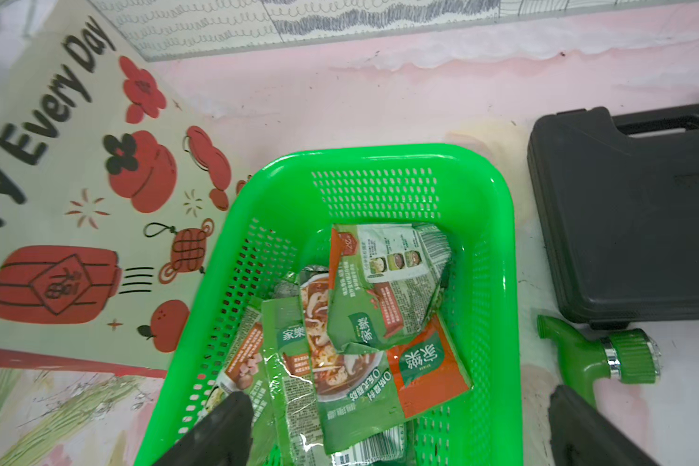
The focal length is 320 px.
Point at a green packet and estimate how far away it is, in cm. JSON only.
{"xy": [386, 260], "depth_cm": 31.1}
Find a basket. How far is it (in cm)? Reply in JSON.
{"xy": [439, 184], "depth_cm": 31.5}
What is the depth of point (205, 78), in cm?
61.6
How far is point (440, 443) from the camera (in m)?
0.27
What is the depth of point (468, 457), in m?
0.26
